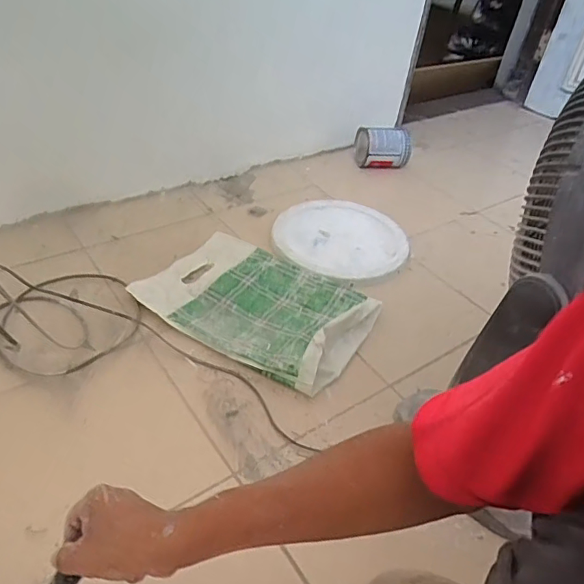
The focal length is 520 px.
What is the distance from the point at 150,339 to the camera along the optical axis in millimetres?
884

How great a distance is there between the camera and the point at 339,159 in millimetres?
1490

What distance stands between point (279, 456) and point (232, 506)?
0.315m

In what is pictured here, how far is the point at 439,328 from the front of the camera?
38.98 inches

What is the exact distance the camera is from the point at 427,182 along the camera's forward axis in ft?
4.804

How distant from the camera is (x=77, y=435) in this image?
2.396 feet

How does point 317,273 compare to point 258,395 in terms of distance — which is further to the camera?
point 317,273

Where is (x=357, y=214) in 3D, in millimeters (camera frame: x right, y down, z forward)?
(159, -188, 1268)

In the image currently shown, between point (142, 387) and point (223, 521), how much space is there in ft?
1.337

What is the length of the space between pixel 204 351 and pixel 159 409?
144 mm

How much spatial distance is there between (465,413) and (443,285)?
0.814 meters

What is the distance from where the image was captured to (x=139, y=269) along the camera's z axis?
1.072 m

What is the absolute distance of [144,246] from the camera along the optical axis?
1.134 meters

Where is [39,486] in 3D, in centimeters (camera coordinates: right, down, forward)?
(-33.0, 25.5, 68.2)

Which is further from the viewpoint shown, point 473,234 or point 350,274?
point 473,234

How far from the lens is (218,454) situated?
73.4cm

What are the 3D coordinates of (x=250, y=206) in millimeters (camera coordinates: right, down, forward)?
(-106, -217, 1317)

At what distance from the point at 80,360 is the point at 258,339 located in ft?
0.962

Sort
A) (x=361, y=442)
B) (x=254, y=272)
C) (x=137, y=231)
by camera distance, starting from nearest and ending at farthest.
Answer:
(x=361, y=442)
(x=254, y=272)
(x=137, y=231)

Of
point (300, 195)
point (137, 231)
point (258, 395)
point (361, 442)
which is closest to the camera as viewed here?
point (361, 442)

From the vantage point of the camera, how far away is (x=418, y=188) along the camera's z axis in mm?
1437

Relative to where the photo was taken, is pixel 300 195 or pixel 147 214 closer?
pixel 147 214

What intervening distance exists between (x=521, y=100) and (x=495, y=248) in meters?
1.272
